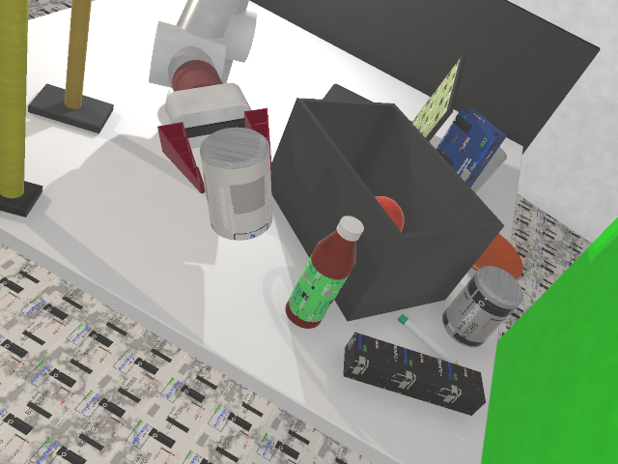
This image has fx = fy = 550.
Q1. How far does the camera sit from the can located at (482, 306)?
A1. Roughly 0.775 meters.

Q2. What's the spatial distance between the box located at (470, 144) and the can located at (482, 306)?
A2. Roughly 0.373 meters.

Q3. The point at (461, 251) and the box located at (470, 144): how much farther off is the second one?
A3. Roughly 0.246 meters.

Q4. How far back from the lens is the point at (454, 76)?
A4. Roughly 1.096 meters.

